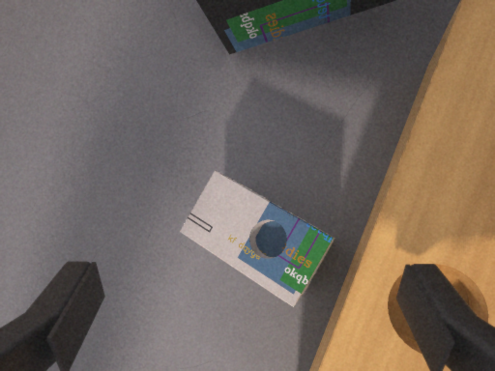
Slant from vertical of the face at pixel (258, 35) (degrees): 0
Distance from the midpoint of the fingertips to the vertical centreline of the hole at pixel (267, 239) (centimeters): 1.3
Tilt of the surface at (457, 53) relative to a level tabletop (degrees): 0
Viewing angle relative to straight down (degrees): 17
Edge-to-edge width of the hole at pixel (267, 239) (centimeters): 1.6
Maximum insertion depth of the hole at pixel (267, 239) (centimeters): 1.2
